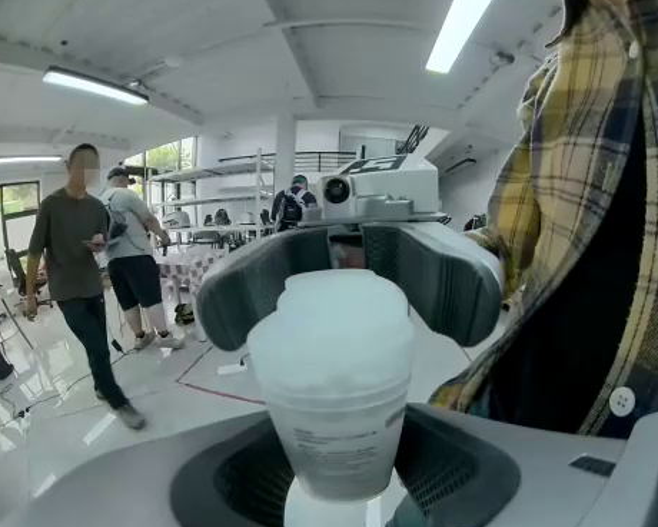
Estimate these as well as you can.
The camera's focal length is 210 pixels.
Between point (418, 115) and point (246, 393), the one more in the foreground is point (246, 393).
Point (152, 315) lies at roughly 1.59m from the camera.
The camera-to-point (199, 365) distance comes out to 1.48m.
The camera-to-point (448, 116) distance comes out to 2.62m.
